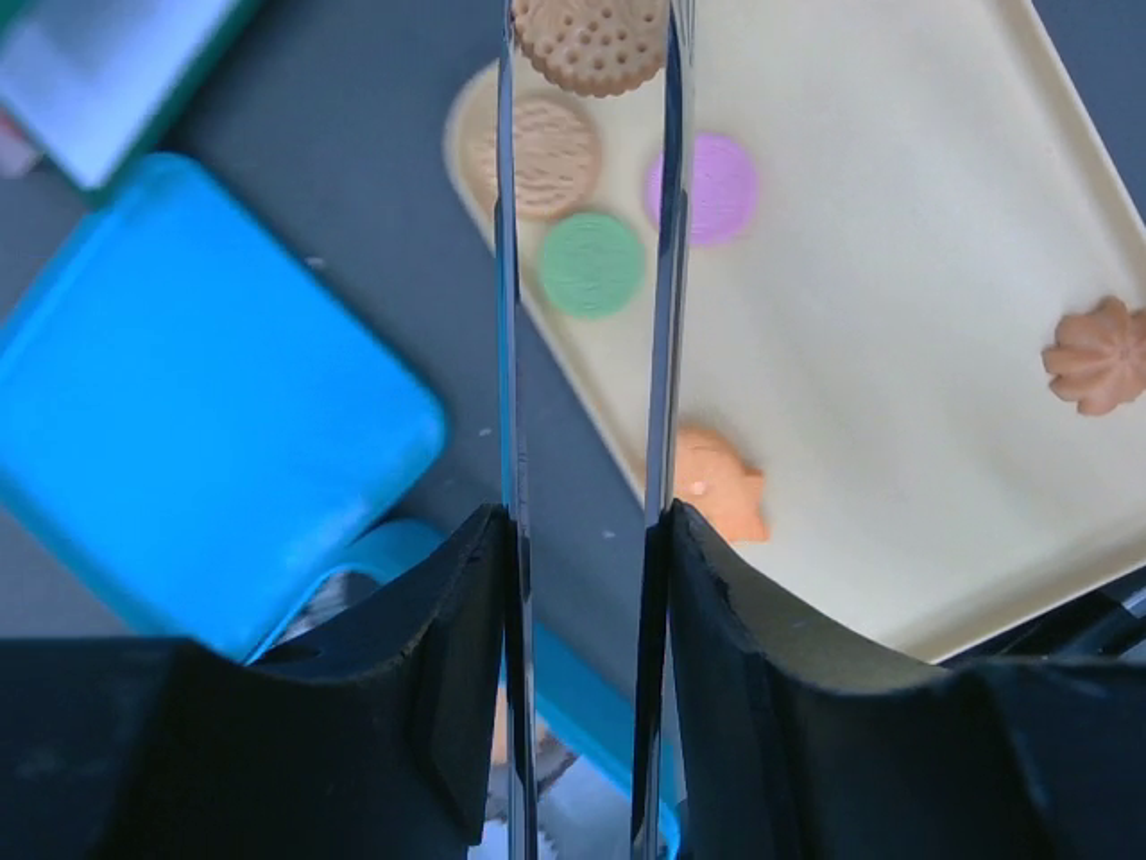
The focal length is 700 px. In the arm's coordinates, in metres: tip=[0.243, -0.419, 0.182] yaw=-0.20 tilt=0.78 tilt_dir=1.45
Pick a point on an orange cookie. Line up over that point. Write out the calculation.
Orange cookie: at (591, 45)
Going straight down, the gripper lands at: (618, 444)
Offset right in the image ~ -0.001 m
Offset up in the image ~ 0.111 m
Image right, in the arm's axes = (cos(yaw), sin(yaw)) = (cos(-0.20), sin(-0.20)) = (0.980, -0.199)
Image up, in the arm's axes = (-sin(yaw), cos(yaw)) = (0.199, 0.980)
Move = offset right * image right + offset up * image up = -0.001 * (0.980, -0.199) + 0.111 * (0.199, 0.980) = (0.021, 0.109) m
New position = tip + move = (0.243, -0.419) + (0.021, 0.109) = (0.264, -0.310) m
Distance to move = sqrt(0.021**2 + 0.109**2) = 0.111 m
Lined up already (within 0.02 m)? 0.111 >= 0.02, so no
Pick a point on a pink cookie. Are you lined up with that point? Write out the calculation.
Pink cookie: at (722, 165)
Going straight down, the gripper lands at: (618, 444)
Offset right in the image ~ 0.042 m
Offset up in the image ~ 0.114 m
Image right, in the arm's axes = (cos(yaw), sin(yaw)) = (cos(-0.20), sin(-0.20)) = (0.980, -0.199)
Image up, in the arm's axes = (-sin(yaw), cos(yaw)) = (0.199, 0.980)
Move = offset right * image right + offset up * image up = 0.042 * (0.980, -0.199) + 0.114 * (0.199, 0.980) = (0.064, 0.103) m
New position = tip + move = (0.243, -0.419) + (0.064, 0.103) = (0.307, -0.316) m
Distance to move = sqrt(0.064**2 + 0.103**2) = 0.121 m
Lined up (within 0.02 m)? 0.121 >= 0.02, so no
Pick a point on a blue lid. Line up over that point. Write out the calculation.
Blue lid: at (208, 425)
Going straight down, the gripper lands at: (618, 444)
Offset right in the image ~ -0.193 m
Offset up in the image ~ 0.007 m
Image right, in the arm's axes = (cos(yaw), sin(yaw)) = (cos(-0.20), sin(-0.20)) = (0.980, -0.199)
Image up, in the arm's axes = (-sin(yaw), cos(yaw)) = (0.199, 0.980)
Move = offset right * image right + offset up * image up = -0.193 * (0.980, -0.199) + 0.007 * (0.199, 0.980) = (-0.188, 0.045) m
New position = tip + move = (0.243, -0.419) + (-0.188, 0.045) = (0.055, -0.374) m
Distance to move = sqrt((-0.188)**2 + 0.045**2) = 0.193 m
Lined up already (within 0.02 m)? 0.193 >= 0.02, so no
